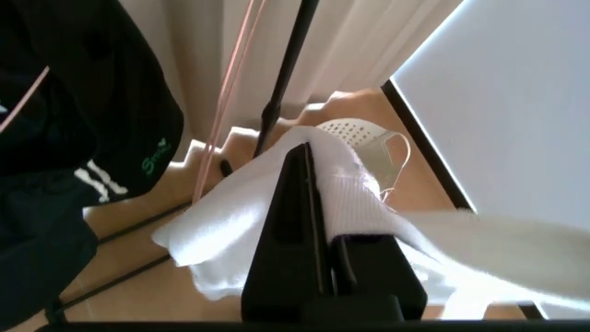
Query: Estimate the camera's range to point 150,260.
a. 0.68 m b. 0.39 m c. 1.18 m
Result: c
Query: Identify whichever of point 433,17 and point 336,114 lies farther from the camera.
a. point 336,114 b. point 433,17
Result: a
Query: Need the closer of point 443,17 and point 297,33 to the camera.
a. point 297,33 b. point 443,17
Result: a
